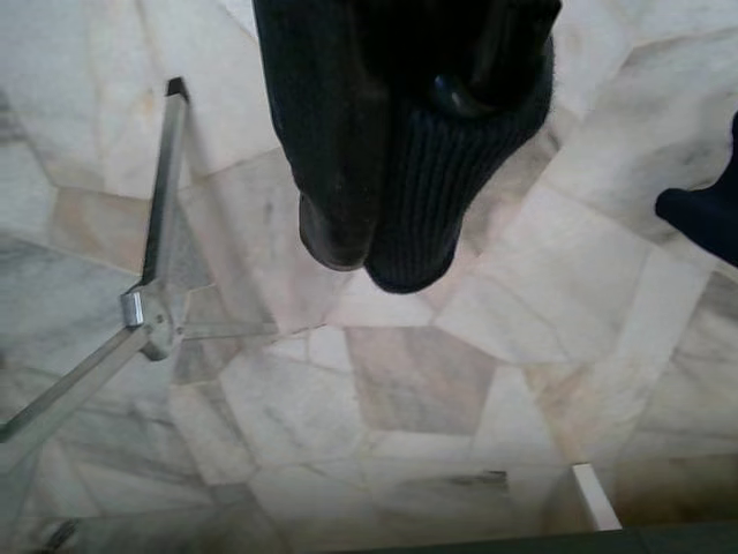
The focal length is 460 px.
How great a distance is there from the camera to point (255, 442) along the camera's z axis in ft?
3.089

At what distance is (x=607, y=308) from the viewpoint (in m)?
0.786

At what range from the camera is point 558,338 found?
0.815 metres

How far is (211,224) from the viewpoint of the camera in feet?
2.436

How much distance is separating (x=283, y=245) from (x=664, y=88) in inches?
23.41

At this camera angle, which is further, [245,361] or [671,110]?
[245,361]

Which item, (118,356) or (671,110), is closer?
(118,356)

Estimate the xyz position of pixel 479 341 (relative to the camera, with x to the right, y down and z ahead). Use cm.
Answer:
(19.5, 10.4, 82.3)

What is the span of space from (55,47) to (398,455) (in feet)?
2.926

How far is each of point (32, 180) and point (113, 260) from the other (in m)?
0.166

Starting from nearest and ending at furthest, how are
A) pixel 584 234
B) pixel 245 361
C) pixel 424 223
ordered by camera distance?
pixel 424 223 < pixel 584 234 < pixel 245 361

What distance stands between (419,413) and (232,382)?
0.364 meters

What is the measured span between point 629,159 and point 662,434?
1.844 ft

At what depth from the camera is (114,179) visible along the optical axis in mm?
715

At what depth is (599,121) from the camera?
0.648 meters

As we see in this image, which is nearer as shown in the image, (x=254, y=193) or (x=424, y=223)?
(x=424, y=223)

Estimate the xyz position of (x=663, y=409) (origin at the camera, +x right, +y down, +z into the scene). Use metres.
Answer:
(0.558, 0.241, 0.870)

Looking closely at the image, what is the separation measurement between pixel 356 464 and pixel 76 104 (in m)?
0.806

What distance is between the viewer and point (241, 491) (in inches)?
39.52

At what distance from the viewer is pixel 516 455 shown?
93.3 cm

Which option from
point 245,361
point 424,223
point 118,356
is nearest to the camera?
point 424,223

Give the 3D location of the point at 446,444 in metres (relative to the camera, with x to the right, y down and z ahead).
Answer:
(0.155, 0.327, 0.927)

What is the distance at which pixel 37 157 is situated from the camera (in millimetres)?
705
